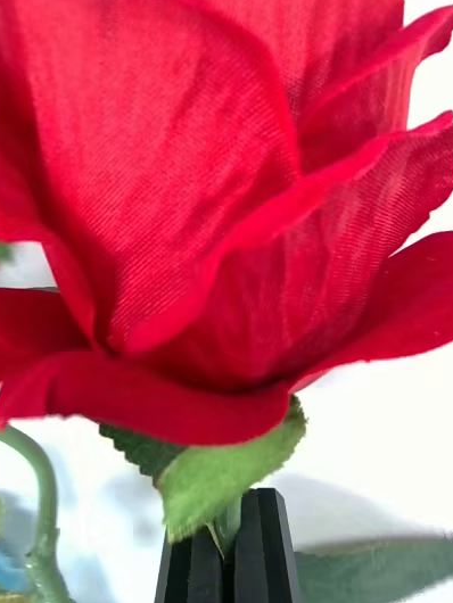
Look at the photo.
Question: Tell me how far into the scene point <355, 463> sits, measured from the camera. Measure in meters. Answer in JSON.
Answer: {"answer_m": 0.123}

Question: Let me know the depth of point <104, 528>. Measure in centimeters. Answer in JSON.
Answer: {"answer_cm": 14.3}

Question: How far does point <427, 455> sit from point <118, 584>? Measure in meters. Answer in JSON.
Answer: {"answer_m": 0.102}

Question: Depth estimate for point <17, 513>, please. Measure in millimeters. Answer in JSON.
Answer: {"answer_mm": 142}

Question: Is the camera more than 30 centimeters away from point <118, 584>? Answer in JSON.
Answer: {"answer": false}

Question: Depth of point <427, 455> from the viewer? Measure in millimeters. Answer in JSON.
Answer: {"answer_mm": 119}

